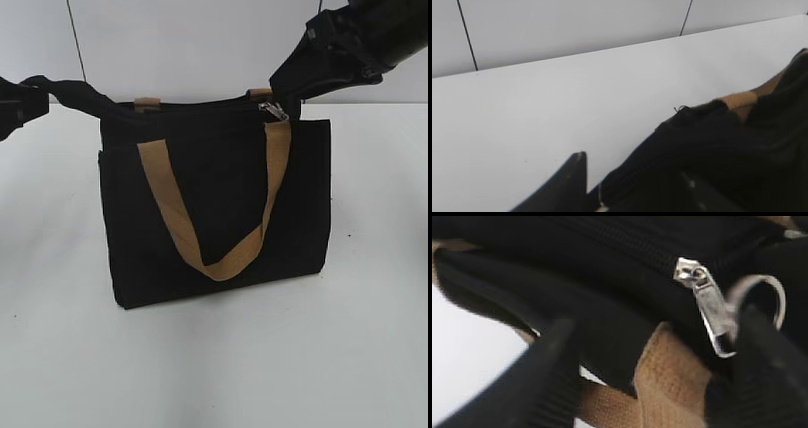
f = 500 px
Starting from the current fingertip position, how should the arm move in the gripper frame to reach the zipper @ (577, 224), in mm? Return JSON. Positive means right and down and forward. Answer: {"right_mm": -28, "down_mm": -6, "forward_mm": 71}
